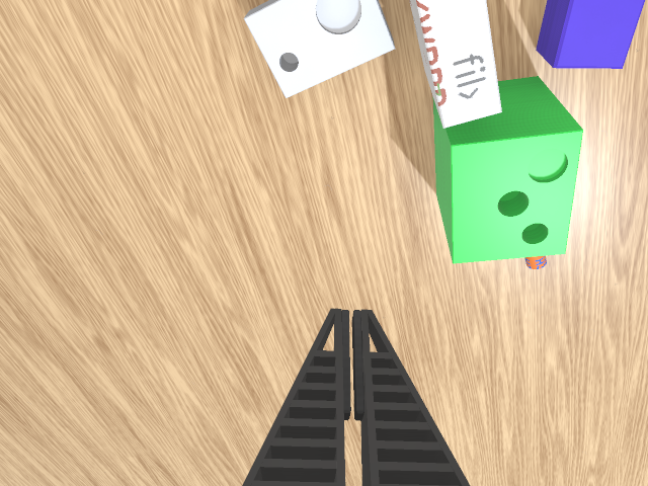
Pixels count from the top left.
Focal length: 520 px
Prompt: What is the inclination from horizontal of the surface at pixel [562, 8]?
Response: approximately 89°

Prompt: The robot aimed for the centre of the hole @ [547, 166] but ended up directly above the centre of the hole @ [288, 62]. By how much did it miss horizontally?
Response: approximately 6 inches

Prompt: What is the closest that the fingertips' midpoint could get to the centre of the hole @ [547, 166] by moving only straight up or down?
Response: approximately 4 inches

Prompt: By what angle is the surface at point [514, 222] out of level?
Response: approximately 1°

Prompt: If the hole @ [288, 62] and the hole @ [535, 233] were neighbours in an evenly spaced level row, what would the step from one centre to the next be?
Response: approximately 6 inches

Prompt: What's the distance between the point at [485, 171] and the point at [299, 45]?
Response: approximately 5 inches

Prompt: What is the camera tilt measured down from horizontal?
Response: approximately 54°

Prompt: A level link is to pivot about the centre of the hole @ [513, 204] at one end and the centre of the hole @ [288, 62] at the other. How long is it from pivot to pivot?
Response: approximately 5 inches

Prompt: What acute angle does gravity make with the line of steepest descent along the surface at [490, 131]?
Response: approximately 0°

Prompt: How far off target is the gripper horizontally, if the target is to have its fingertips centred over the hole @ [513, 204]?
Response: approximately 4 inches

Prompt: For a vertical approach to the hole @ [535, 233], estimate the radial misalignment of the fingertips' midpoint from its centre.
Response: approximately 5 inches

